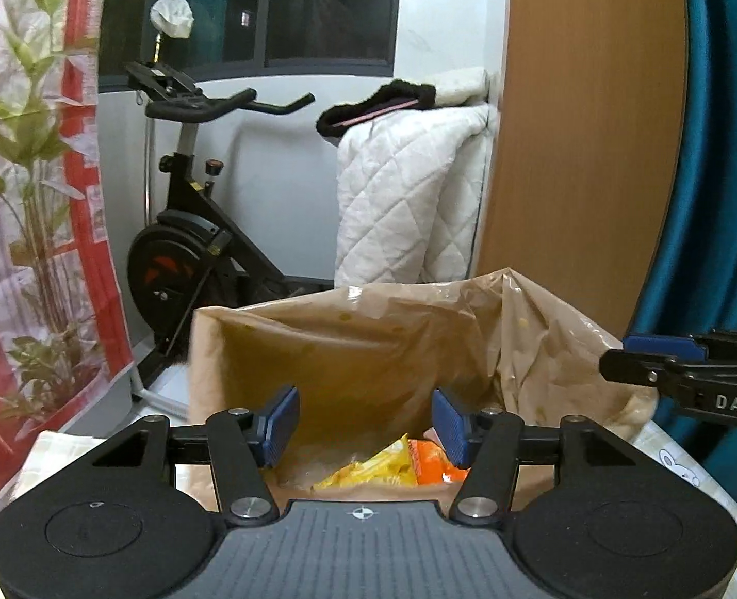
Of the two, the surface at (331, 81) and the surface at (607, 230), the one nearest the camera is the surface at (607, 230).
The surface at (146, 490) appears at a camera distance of 2.3 inches.
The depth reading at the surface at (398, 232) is 28.8 inches.
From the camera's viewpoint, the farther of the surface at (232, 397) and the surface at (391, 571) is the surface at (232, 397).
